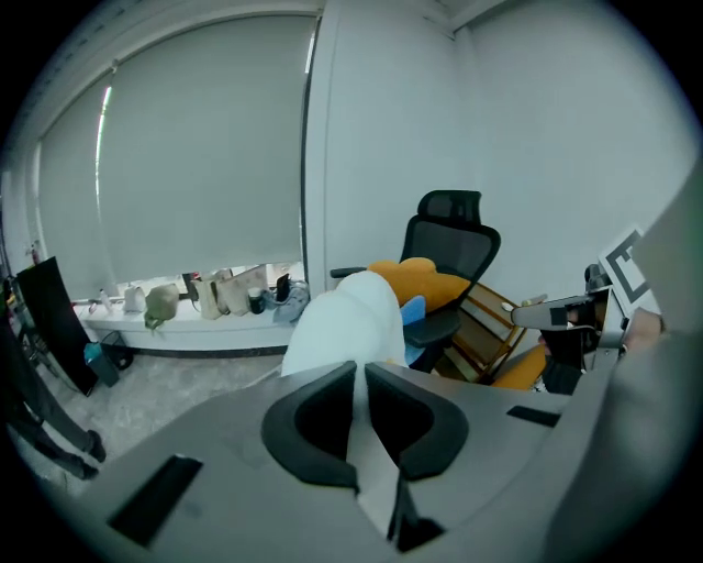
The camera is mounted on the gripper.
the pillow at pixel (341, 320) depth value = 112 mm.
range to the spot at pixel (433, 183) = 855 mm.
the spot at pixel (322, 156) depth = 673 mm.
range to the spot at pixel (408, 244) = 911 mm.
